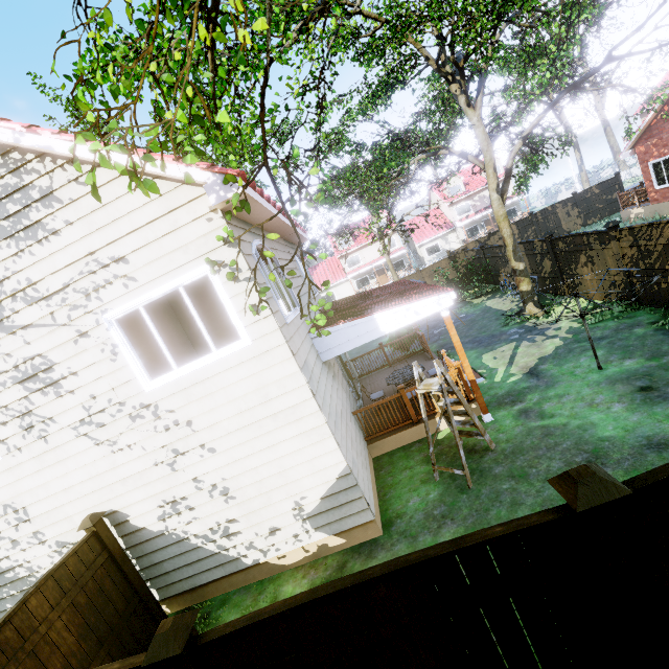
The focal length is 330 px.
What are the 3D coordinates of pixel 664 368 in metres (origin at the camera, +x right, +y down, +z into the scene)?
(6.67, 0.69, 6.77)

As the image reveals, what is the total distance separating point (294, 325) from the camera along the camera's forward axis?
6297mm

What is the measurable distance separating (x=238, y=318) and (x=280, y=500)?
3284mm

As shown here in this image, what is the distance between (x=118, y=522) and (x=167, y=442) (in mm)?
1912

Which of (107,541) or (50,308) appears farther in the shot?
(107,541)

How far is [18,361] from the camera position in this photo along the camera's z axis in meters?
5.52

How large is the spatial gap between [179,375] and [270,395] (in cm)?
152

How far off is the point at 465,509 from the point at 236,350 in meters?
4.69

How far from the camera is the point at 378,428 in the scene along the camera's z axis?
29.0 ft

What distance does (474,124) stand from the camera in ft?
36.7

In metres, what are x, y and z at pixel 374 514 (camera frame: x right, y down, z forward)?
(0.71, 3.19, 5.93)

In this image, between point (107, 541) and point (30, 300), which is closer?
point (30, 300)

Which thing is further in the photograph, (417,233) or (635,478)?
(417,233)

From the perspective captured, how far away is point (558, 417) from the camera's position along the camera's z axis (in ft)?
22.3

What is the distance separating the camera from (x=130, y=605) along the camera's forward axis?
5.76m

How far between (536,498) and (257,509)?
4.65 metres

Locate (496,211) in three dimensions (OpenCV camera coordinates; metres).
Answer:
(5.62, -4.28, 11.65)

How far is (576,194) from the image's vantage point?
2308cm

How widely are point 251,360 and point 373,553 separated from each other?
3882 millimetres

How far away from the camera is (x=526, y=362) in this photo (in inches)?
372

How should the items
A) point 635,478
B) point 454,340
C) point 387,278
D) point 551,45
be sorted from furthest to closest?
point 387,278, point 551,45, point 454,340, point 635,478

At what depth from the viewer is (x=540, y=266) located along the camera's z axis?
44.5ft

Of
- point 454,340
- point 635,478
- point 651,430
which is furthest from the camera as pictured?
point 454,340
